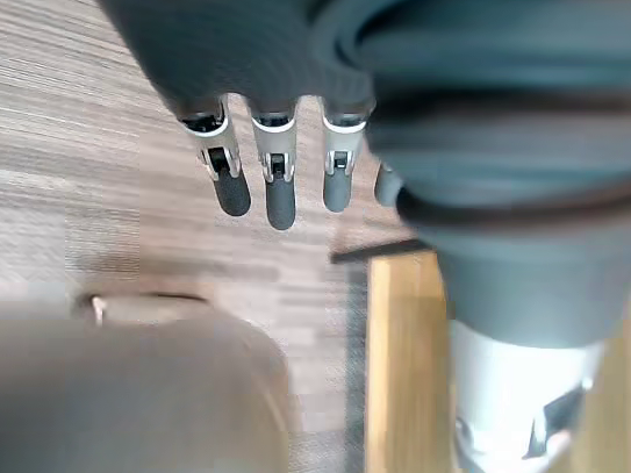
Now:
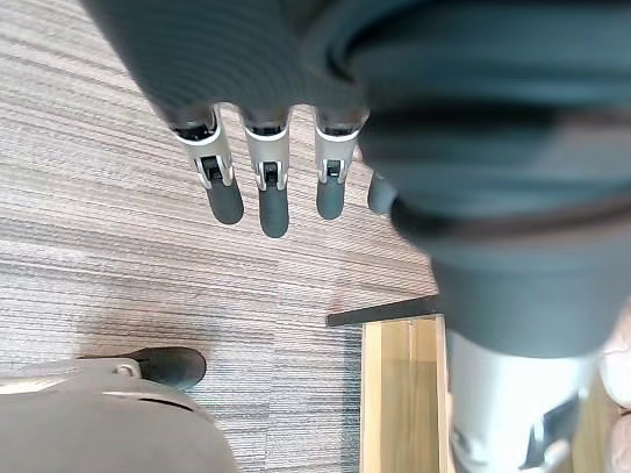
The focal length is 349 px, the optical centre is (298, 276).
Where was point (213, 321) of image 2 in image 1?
[216, 258]
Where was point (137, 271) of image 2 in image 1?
[132, 203]
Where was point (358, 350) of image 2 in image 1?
[362, 286]
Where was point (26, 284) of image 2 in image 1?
[11, 215]
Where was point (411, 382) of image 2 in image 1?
[417, 315]
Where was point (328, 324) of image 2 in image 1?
[331, 262]
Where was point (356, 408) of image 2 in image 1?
[361, 343]
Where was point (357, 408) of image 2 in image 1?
[362, 343]
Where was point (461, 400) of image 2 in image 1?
on the gripper
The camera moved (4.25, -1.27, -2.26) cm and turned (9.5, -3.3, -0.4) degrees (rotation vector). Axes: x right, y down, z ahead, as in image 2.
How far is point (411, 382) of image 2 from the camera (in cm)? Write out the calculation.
Match in image 1: (417, 315)
Lens distortion: small
Corrected for the turn = (417, 315) rotated by (-9.5, 3.3, 0.4) degrees = (444, 378)
Shift in x = 444 - 411 = 33 px
Pixels from centre = 444 - 298 = 146 px
Depth = (focal length * move right - pixels from centre * move ahead) / shift = (349 * 4.25 - 146 * (-2.26)) / 33 = (1483.25 - (-329.96)) / 33 = 1813.21 / 33 = 54.9 cm
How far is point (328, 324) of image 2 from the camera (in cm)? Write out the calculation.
Match in image 1: (331, 262)
Lens distortion: small
Corrected for the turn = (331, 262) rotated by (-9.5, 3.3, 0.4) degrees = (352, 321)
Shift in x = 352 - 328 = 24 px
Pixels from centre = 352 - 298 = 54 px
Depth = (focal length * move right - pixels from centre * move ahead) / shift = (349 * 4.25 - 54 * (-2.26)) / 24 = (1483.25 - (-122.04)) / 24 = 1605.29 / 24 = 66.9 cm
